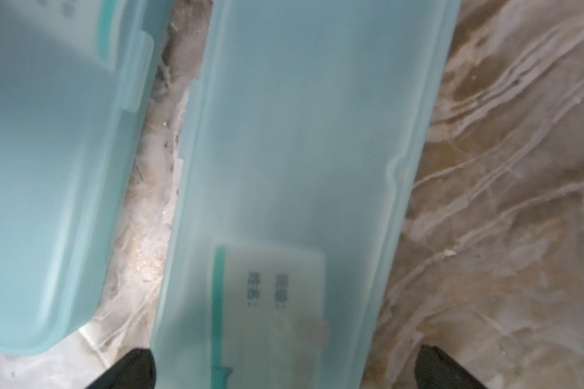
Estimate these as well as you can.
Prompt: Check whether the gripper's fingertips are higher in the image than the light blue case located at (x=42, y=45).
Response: no

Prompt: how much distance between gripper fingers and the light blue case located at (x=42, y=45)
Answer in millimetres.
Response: 131 mm

